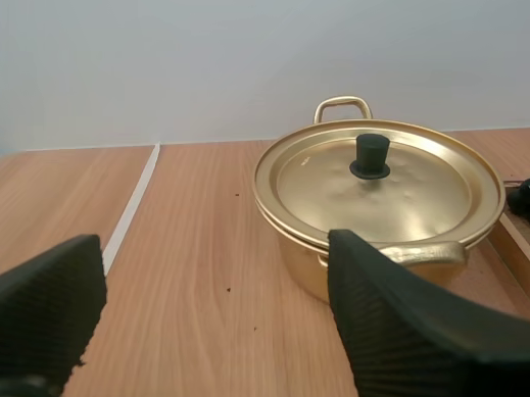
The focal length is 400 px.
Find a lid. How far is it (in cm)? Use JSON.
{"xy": [390, 181], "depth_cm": 27.2}
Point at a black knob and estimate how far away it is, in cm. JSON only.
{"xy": [372, 145], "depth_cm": 26.9}
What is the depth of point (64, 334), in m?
0.096
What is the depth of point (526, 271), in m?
0.275
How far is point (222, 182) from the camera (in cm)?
42.9
